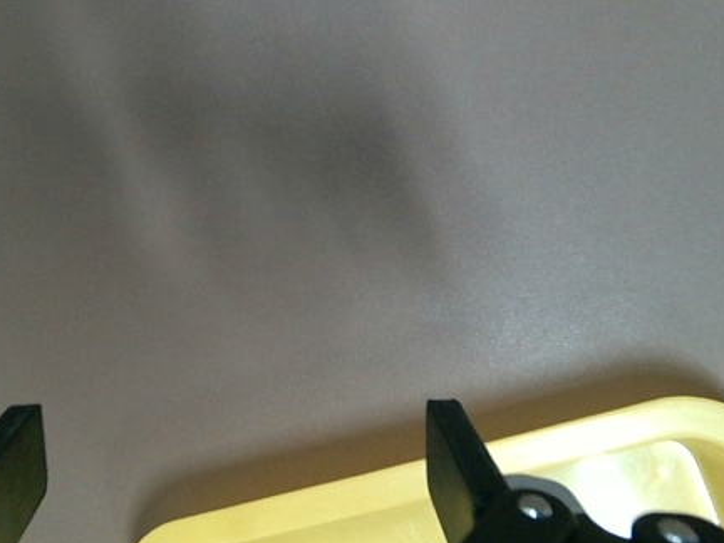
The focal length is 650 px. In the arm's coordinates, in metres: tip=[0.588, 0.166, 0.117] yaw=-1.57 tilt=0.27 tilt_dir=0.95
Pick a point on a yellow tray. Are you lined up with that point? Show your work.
Yellow tray: pixel (701, 458)
Going straight down, the gripper lands at: (312, 324)
Offset right in the picture ≈ 0.149 m
Offset up in the picture ≈ -0.046 m
Picture right, in the arm's axes = (cos(yaw), sin(yaw)) = (cos(-1.57), sin(-1.57)) = (0.001, -1.000)
Picture up, in the arm's axes = (-sin(yaw), cos(yaw)) = (1.000, 0.001)
Move = offset right × picture right + offset up × picture up = 0.149 × (0.001, -1.000) + (-0.046) × (1.000, 0.001) = (-0.046, -0.149) m
New position = tip + move = (0.588, 0.166) + (-0.046, -0.149) = (0.542, 0.017) m
Length of the move = √((-0.046)² + (-0.149)²) = 0.156 m
Lined up (within 0.02 m)? 0.156 ≥ 0.02, so no
